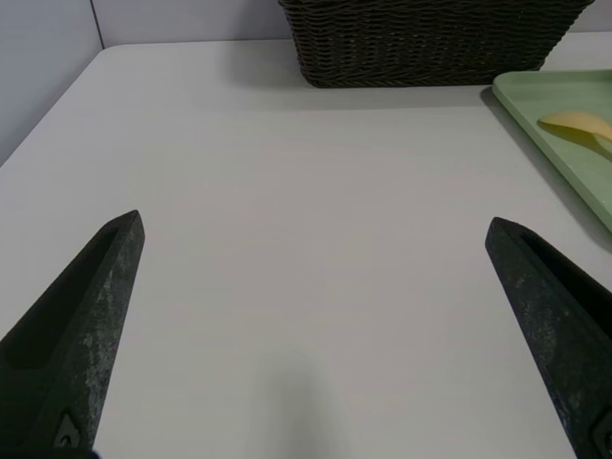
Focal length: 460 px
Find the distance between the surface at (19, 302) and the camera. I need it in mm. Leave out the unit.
246
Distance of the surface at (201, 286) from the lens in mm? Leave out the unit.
257
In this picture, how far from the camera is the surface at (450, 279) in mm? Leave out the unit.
263
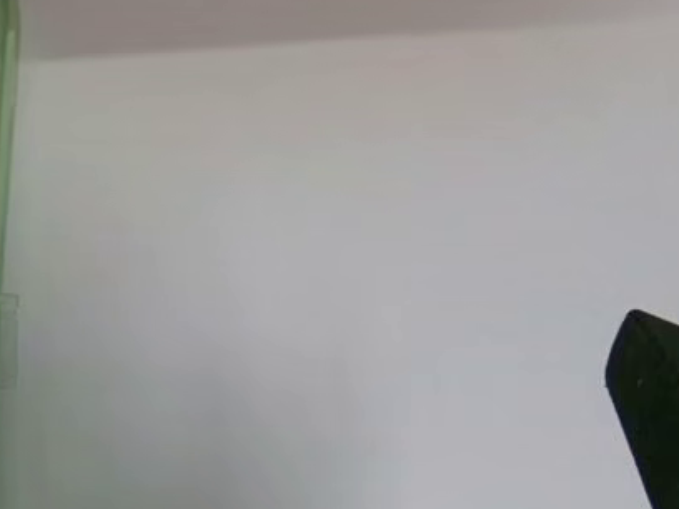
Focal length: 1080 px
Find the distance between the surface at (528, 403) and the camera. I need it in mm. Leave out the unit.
316
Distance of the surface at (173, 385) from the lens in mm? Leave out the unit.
314
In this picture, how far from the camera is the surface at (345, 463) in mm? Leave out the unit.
306
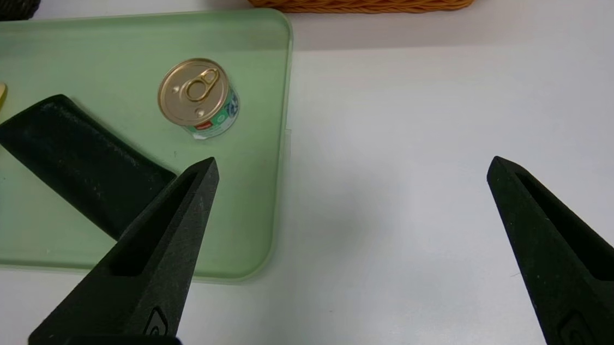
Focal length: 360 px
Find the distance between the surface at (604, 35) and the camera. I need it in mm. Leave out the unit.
310
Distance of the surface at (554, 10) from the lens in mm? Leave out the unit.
326
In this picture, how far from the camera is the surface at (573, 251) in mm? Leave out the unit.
82
